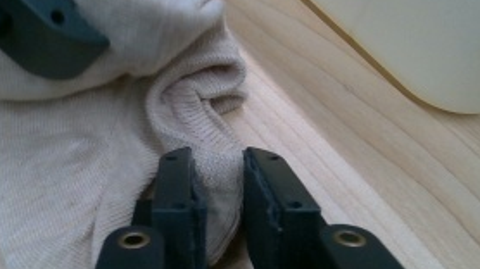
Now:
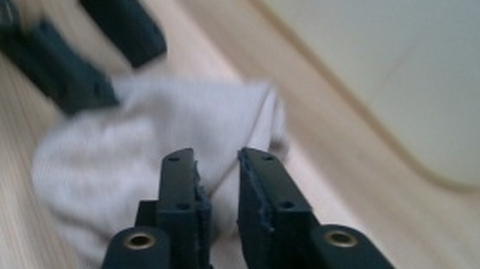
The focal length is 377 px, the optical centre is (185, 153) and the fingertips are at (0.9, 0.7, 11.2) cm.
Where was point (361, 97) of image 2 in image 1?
[344, 25]
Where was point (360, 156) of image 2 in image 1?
[345, 89]
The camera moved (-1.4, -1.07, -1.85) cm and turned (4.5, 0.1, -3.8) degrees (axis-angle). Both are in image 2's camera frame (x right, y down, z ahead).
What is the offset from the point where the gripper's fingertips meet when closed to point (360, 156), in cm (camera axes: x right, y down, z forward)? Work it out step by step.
Match in image 1: (345, 89)
Lens distortion: small
With the camera's turn undone = (345, 89) rotated by (-4.5, -0.1, 3.8) degrees = (346, 130)
Shift in y = 130 - 156 = -26 px
Pixels from centre = 130 - 153 = -23 px
Depth = (focal length · move down - pixels from centre · move ahead) / shift = (377 · (-1.07) - (-23) · (-1.85)) / (-26) = (-403.39 - 42.55) / (-26) = -445.94 / (-26) = 17.2 cm
Right of the camera = (x - centre x) · depth / focal length = (360 - 185) · 17.2 / 377 = 8.0 cm
Down from the camera = (y - centre y) · depth / focal length = (156 - 153) · 17.2 / 377 = 0.1 cm
Offset = (right, down, depth) - fingertips = (8.0, 0.1, 17.2) - (0.9, 0.7, 11.2) = (7.1, -0.6, 6.0) cm
Is that point where the fingertips would close? no
